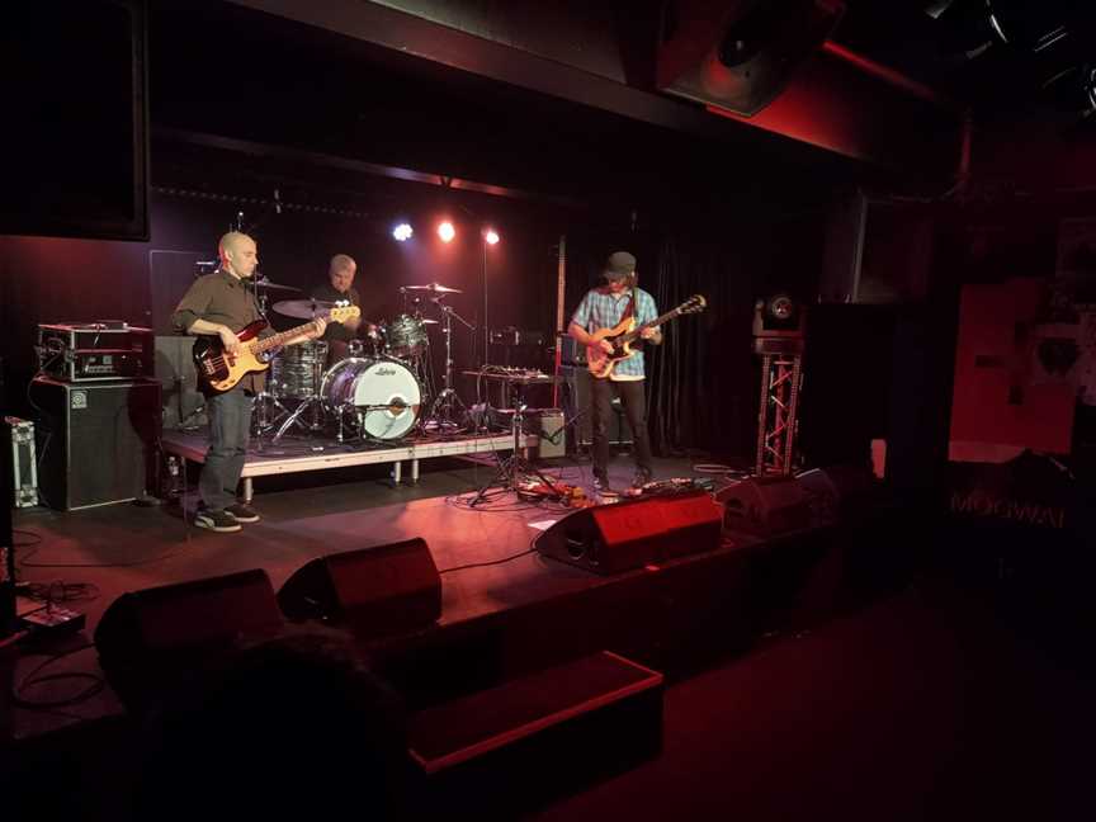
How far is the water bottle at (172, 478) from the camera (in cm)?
612.5
